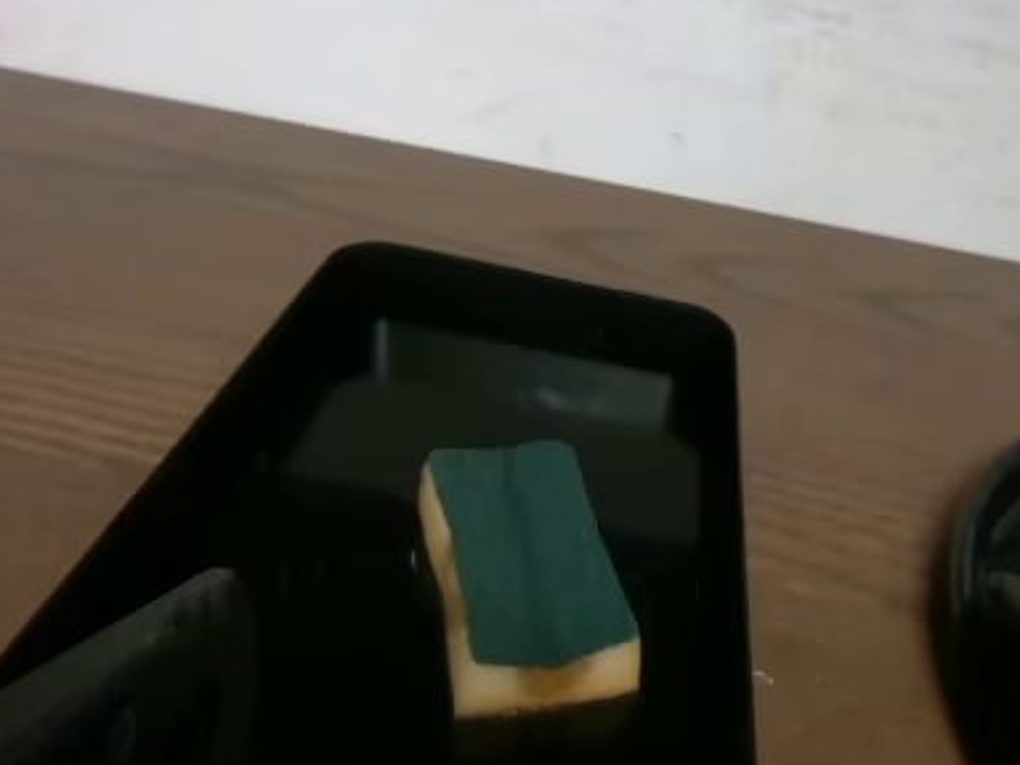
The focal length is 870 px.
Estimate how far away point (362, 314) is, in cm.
39.6
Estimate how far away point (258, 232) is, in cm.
47.6
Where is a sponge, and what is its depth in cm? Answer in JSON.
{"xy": [540, 628], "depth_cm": 25.7}
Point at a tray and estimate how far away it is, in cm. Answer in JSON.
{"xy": [428, 351], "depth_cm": 39.9}
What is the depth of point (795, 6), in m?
0.549
